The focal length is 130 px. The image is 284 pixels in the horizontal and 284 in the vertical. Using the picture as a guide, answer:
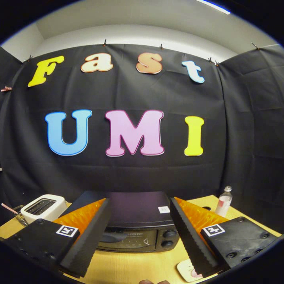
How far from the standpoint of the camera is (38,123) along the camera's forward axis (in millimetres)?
662

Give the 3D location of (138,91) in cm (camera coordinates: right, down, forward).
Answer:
(-2.1, -38.7, 79.2)

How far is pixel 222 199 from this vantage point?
1.403ft

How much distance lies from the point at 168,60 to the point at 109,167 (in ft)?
3.411

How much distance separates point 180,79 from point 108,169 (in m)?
0.899

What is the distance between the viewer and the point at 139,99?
2.599ft

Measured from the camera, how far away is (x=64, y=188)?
684mm

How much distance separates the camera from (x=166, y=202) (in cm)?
35.3

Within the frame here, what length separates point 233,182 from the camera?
2.695ft

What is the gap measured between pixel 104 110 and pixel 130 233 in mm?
730

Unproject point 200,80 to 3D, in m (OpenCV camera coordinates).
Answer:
(0.483, -0.594, 0.892)

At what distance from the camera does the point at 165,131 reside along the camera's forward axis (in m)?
0.818

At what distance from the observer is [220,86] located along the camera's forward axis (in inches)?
36.86

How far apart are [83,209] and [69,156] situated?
0.711m

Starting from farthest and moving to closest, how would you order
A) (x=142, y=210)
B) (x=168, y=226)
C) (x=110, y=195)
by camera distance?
(x=110, y=195) → (x=142, y=210) → (x=168, y=226)

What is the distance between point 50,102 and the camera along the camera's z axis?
0.683m

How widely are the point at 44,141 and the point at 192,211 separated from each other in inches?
35.18

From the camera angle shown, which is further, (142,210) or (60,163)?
(60,163)

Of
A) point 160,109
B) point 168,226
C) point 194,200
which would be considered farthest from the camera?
point 160,109

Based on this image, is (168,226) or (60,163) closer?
(168,226)

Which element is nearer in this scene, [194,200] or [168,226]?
[168,226]

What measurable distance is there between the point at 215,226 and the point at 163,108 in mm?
833

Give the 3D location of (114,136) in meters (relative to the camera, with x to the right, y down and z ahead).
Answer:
(-0.163, -0.037, 0.757)
